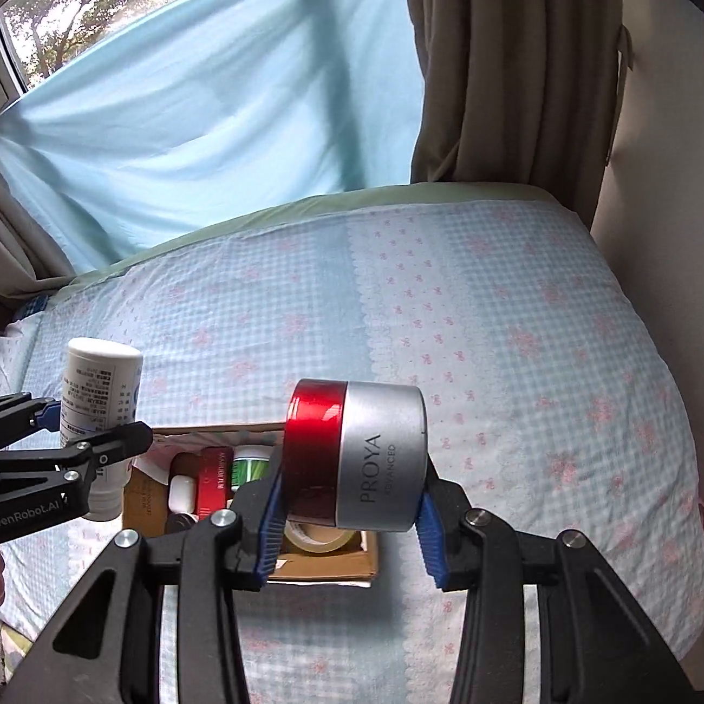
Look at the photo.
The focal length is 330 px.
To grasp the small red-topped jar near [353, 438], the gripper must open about 42 mm.
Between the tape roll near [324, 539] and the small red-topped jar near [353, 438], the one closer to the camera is the small red-topped jar.
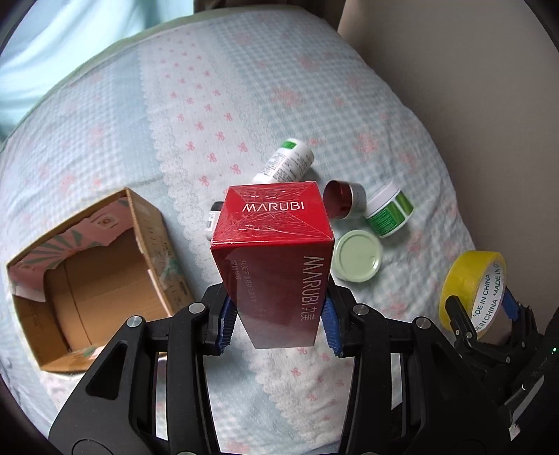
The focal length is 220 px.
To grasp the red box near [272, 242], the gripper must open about 40 mm.
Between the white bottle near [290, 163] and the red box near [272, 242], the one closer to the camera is the red box.
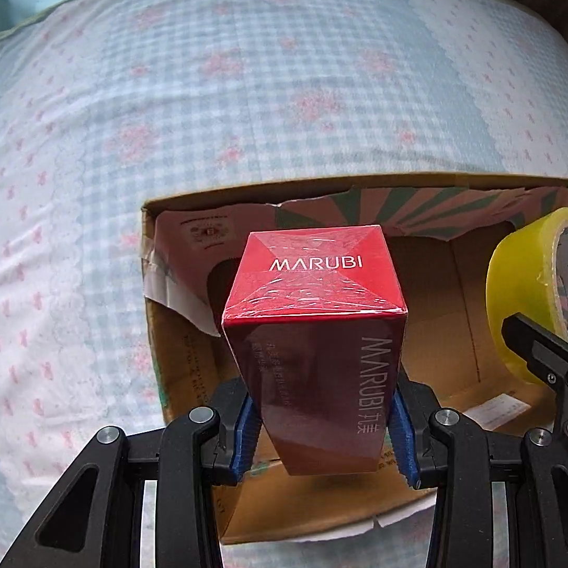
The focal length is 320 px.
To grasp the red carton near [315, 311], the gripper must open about 40 mm.
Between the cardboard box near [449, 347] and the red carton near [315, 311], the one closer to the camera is the red carton.
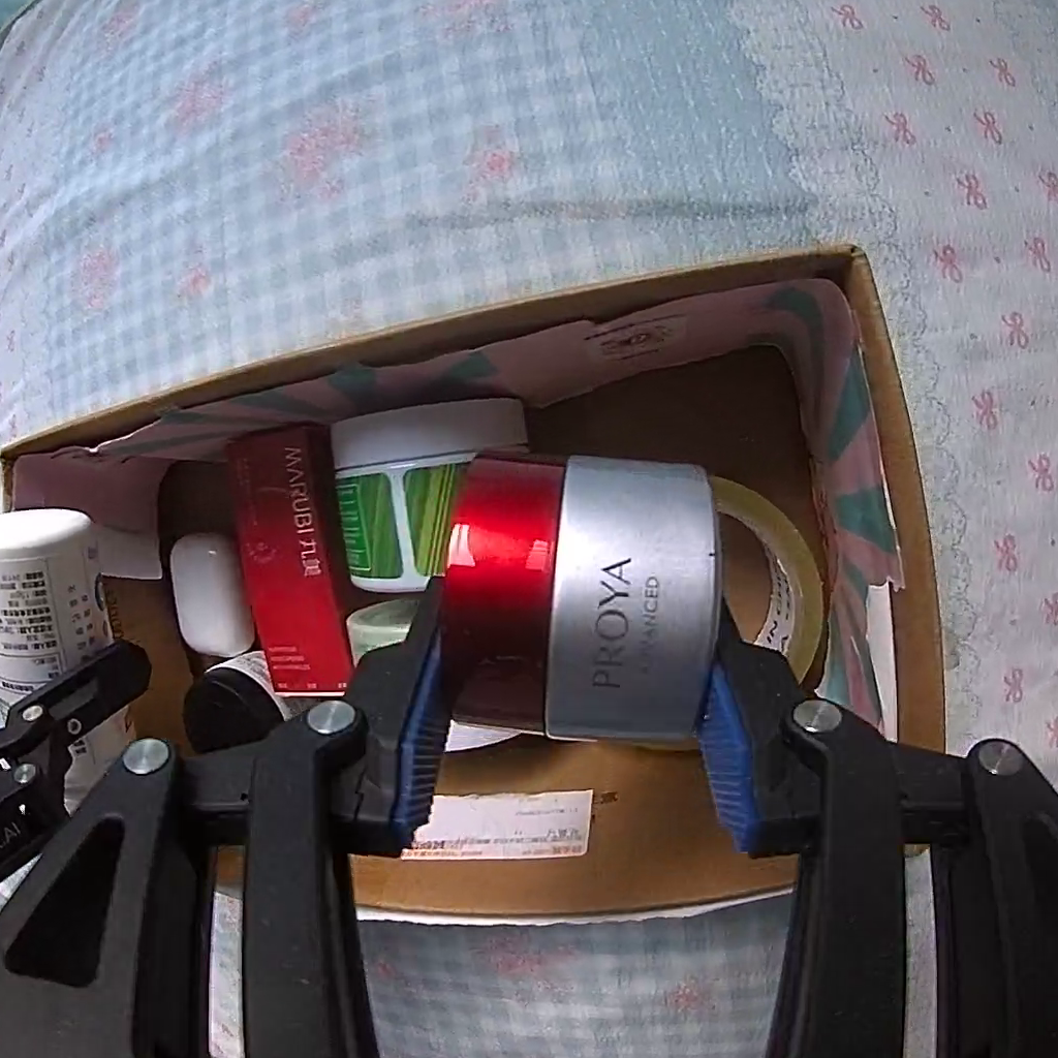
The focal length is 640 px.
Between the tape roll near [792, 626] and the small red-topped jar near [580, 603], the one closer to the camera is the small red-topped jar.
